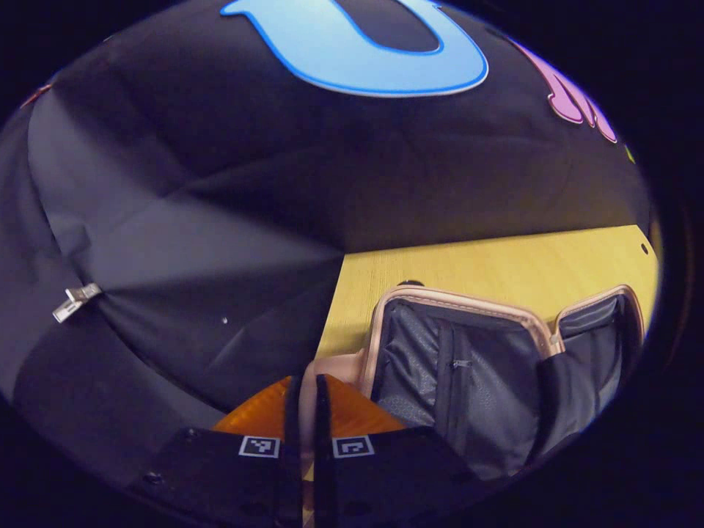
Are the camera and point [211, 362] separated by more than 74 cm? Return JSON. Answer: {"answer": false}
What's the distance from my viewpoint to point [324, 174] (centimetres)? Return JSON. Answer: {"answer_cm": 32.2}
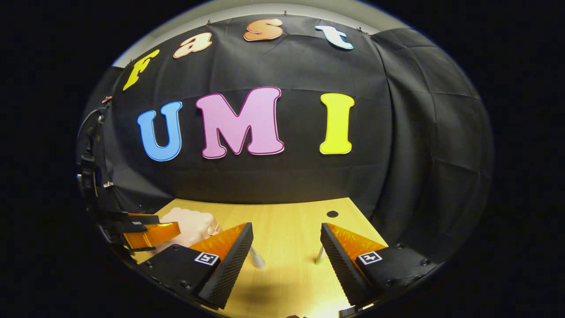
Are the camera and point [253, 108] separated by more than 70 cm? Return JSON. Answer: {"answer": false}
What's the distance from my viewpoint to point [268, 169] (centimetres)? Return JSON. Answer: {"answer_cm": 61.7}
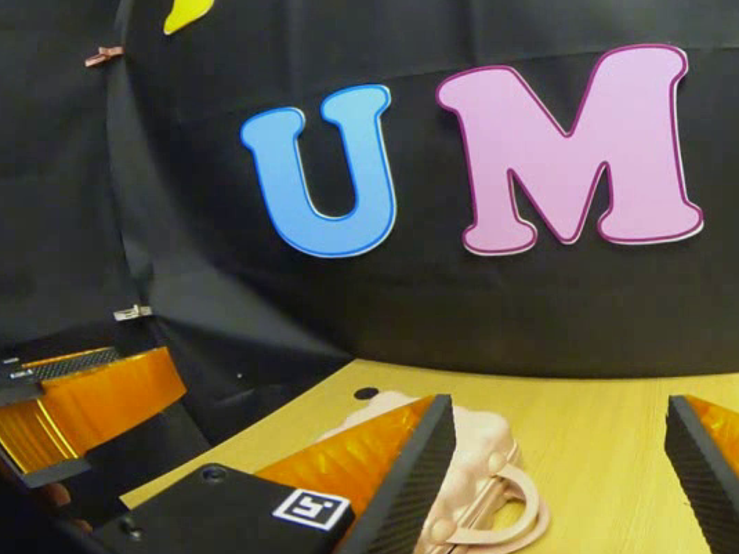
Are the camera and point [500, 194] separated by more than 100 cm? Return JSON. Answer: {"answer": false}
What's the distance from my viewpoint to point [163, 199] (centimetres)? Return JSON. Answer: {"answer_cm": 87.2}
